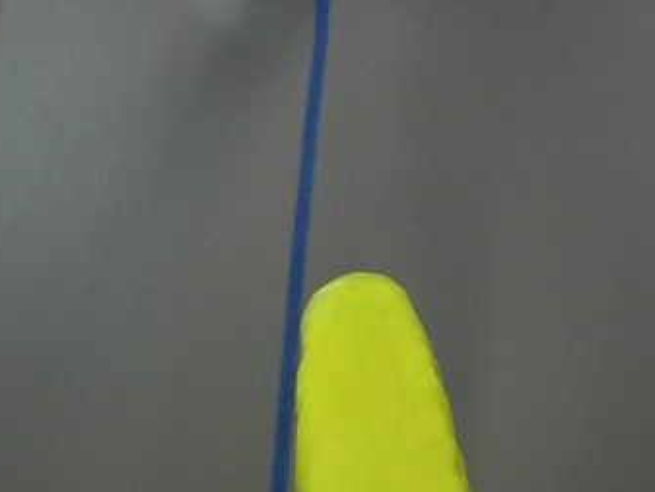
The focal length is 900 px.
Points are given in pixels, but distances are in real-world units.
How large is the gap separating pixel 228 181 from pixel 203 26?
0.450ft

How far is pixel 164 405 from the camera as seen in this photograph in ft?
1.84

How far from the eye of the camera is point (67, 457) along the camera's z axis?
22.90 inches

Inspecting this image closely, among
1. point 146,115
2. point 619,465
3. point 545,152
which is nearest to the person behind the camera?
point 619,465

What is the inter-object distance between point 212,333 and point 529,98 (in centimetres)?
23.9

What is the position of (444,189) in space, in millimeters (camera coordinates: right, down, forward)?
(68, -33, 521)

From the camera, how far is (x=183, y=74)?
65.5cm

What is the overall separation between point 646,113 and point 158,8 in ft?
1.27

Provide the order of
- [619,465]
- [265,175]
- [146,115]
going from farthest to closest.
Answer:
[146,115]
[265,175]
[619,465]

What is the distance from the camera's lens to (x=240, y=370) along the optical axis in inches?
21.39

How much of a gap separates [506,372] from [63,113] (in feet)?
1.37

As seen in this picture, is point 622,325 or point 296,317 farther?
point 296,317

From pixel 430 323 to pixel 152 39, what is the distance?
13.14 inches

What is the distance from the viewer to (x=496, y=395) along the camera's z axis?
464mm

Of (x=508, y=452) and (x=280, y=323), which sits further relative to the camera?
(x=280, y=323)

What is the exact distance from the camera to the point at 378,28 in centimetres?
58.4

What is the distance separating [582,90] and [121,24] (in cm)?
37.8

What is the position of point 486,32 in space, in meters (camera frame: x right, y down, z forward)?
(0.097, -0.130, 0.545)

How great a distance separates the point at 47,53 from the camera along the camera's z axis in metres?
0.74

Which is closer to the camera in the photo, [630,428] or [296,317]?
[630,428]

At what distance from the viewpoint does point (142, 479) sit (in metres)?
0.55

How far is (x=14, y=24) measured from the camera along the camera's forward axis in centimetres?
77.1

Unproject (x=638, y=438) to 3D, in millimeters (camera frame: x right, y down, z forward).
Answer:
(148, 92, 425)
